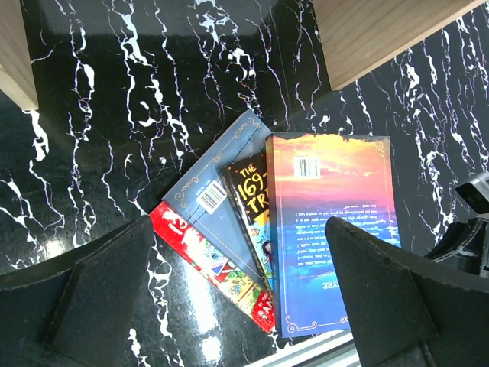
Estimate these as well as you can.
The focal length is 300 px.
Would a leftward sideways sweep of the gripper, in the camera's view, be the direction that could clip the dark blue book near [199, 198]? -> yes
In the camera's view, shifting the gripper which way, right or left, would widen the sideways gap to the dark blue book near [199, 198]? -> right
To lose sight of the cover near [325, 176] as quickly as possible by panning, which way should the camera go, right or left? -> left
